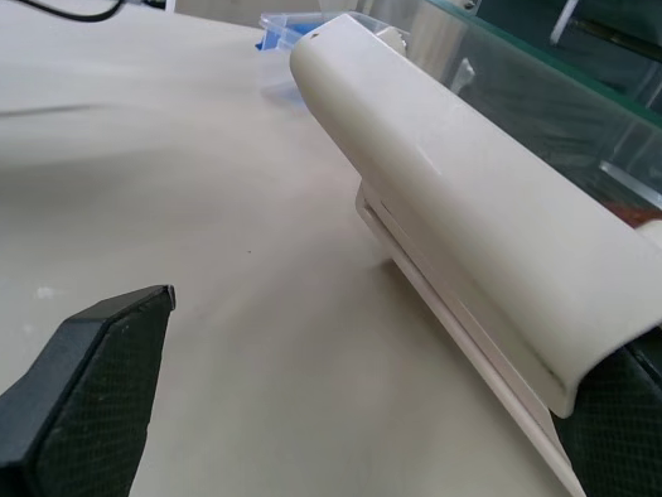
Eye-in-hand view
From the viewpoint of this shot, is pixel [237, 315] under 34cm away? (yes/no)
yes
I want to know how far pixel [552, 339] is from the camera. A rough figure will do.
7cm
i need the depth for pixel [576, 396]
A rough figure will do.
7cm
How far is pixel [552, 339] from pixel [237, 315]? A rough figure will do.
19cm
Pixel [386, 361] from pixel [576, 396], distance? A rough figure will do.
17cm
From the camera, how far is pixel [570, 288]? A rough figure will do.
7cm
Along the viewing direction, how far away is pixel [528, 362]? A rough figure will do.
8cm
